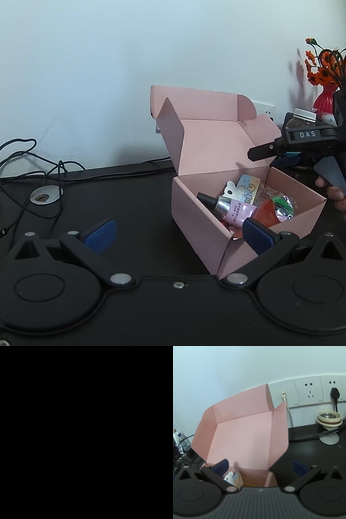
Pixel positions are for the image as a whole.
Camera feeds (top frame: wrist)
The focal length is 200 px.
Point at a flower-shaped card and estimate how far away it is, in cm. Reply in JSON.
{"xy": [245, 190], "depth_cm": 26.4}
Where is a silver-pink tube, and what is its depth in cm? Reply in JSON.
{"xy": [229, 210], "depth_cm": 22.2}
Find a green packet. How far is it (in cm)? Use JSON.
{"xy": [282, 202], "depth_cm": 24.3}
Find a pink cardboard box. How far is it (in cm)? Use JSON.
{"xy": [200, 213], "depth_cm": 18.0}
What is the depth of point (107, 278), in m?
0.059
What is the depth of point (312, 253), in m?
0.067
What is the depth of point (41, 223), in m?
0.206
